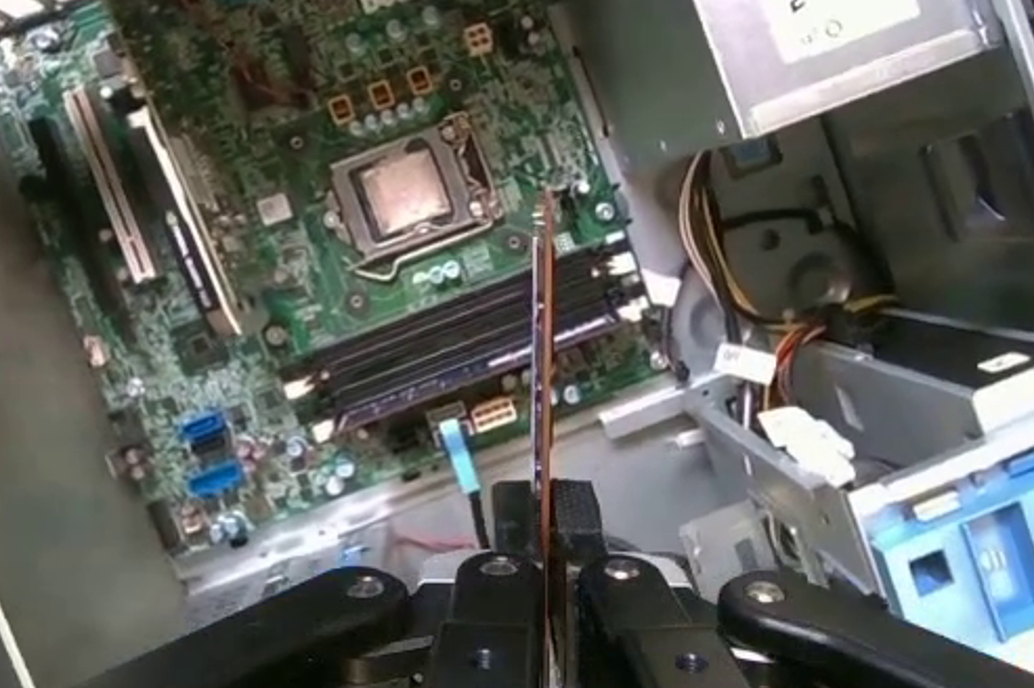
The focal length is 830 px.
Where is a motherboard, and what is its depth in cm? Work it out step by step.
Position in the image: (286, 175)
Edge pixels: (58, 279), (576, 95)
Size in the image = √((576 − 58)² + (279 − 95)²) = 550 px
Real size ≈ 24.5 cm
Distance = focal length × real size ÷ size in the image = 830 × 24.5 ÷ 550 = 37.0 cm
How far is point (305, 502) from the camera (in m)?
0.38
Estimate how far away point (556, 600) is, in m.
0.13
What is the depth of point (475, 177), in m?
0.37
